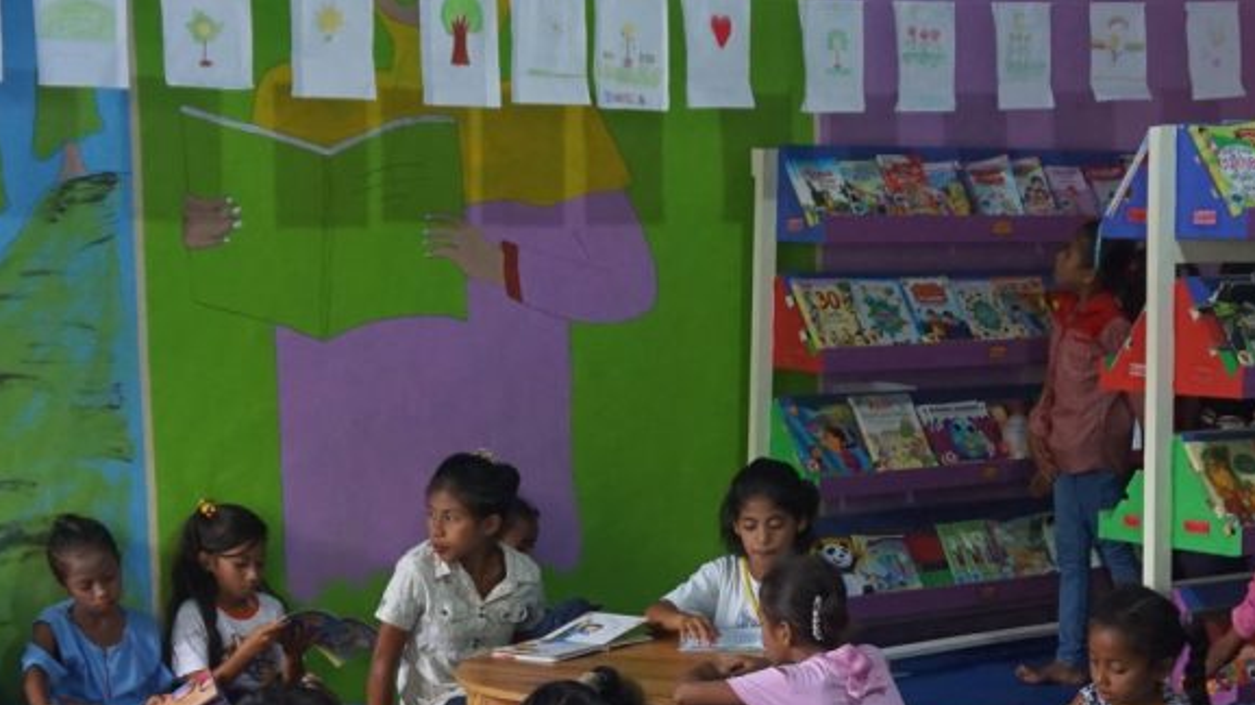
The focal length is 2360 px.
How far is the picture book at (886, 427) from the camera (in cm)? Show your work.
Edges: (877, 393), (907, 470)
Actual size ≈ 26.6 cm
Apparent size = √((907 - 877)² + (470 - 393)²) = 83 px
Depth = focal length × actual size / apparent size = 2360 × 26.6 / 83 = 756.3 cm
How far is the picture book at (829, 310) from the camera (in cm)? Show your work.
Edges: (786, 282), (872, 342)
Actual size ≈ 33.6 cm
Apparent size = √((872 - 786)² + (342 - 282)²) = 105 px
Depth = focal length × actual size / apparent size = 2360 × 33.6 / 105 = 755.2 cm
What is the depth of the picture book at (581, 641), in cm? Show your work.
Edges: (494, 654), (646, 621)
Actual size ≈ 36.9 cm
Apparent size = √((646 - 494)² + (654 - 621)²) = 156 px
Depth = focal length × actual size / apparent size = 2360 × 36.9 / 156 = 558.2 cm
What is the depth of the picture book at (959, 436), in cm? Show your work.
Edges: (918, 418), (1007, 418)
Actual size ≈ 29.6 cm
Apparent size = 1007 - 918 = 89 px
Depth = focal length × actual size / apparent size = 2360 × 29.6 / 89 = 784.9 cm
